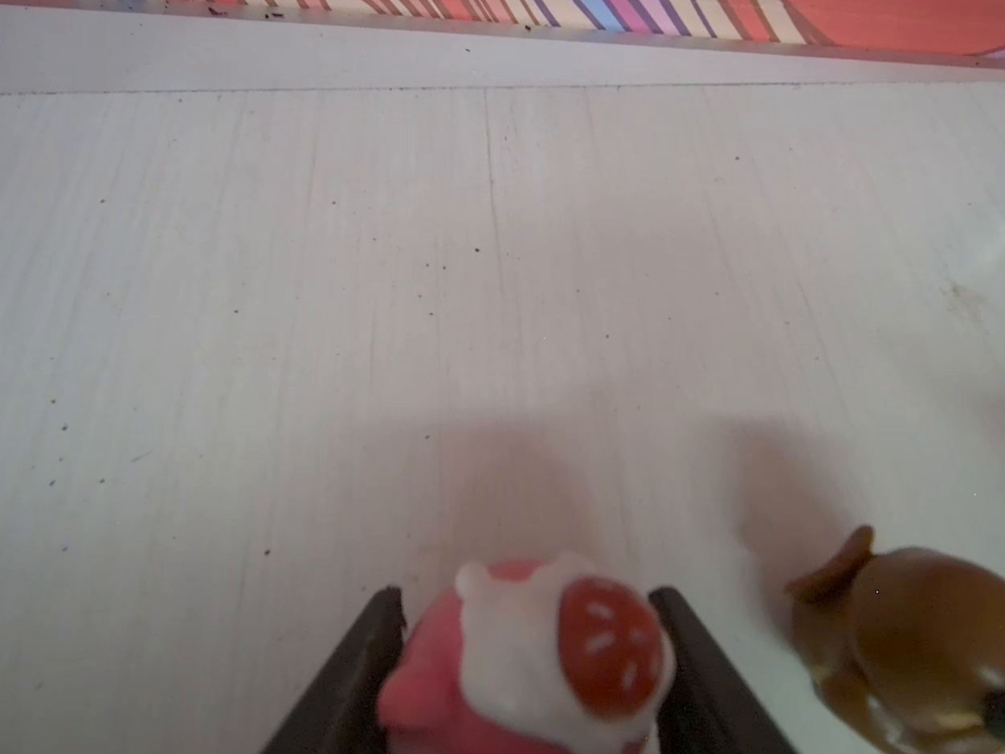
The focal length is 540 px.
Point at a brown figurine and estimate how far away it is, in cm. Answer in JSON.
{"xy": [941, 664], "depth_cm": 8.2}
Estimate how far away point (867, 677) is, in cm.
9.1
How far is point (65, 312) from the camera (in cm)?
13.9
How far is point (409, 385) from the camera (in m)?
0.137
